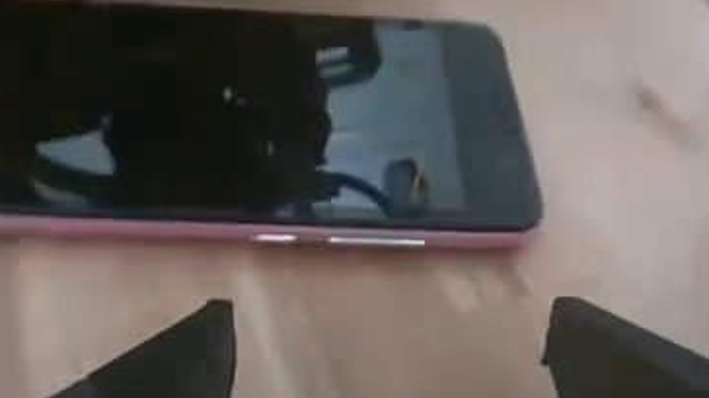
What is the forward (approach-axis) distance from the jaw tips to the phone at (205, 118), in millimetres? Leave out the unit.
53
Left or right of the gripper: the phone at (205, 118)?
left
